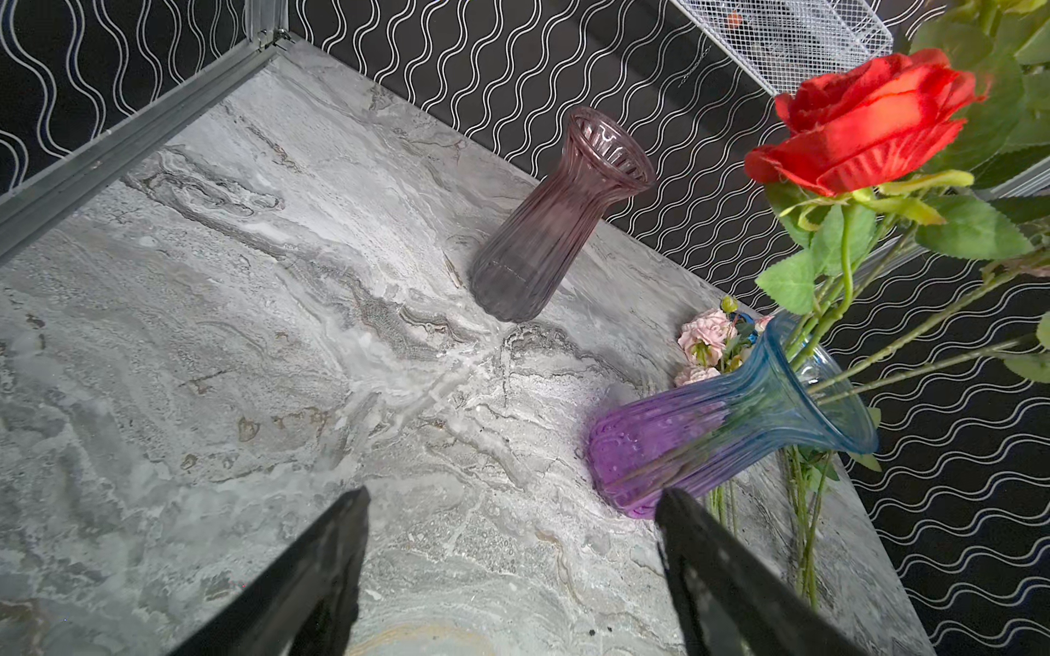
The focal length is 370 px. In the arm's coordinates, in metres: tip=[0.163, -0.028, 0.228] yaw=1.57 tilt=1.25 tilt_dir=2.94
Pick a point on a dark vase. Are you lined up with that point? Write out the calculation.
Dark vase: at (519, 267)
Spot straight below the gripper: (344, 603)
Gap right in the image ≈ 0.083 m
Gap up in the image ≈ 0.267 m
Image right, in the arm's axes = (cos(yaw), sin(yaw)) = (cos(1.57), sin(1.57)) = (0.001, 1.000)
Image up, in the arm's axes = (-sin(yaw), cos(yaw)) = (-1.000, 0.001)
Move = gap right * image right + gap up * image up = 0.083 * (0.001, 1.000) + 0.267 * (-1.000, 0.001) = (-0.267, 0.083) m
Target = tip + move = (0.163, -0.028) + (-0.267, 0.083) = (-0.104, 0.055) m
Distance to move = sqrt((-0.267)^2 + 0.083^2) = 0.280 m
Lined up (within 0.02 m)? 0.280 >= 0.02, so no
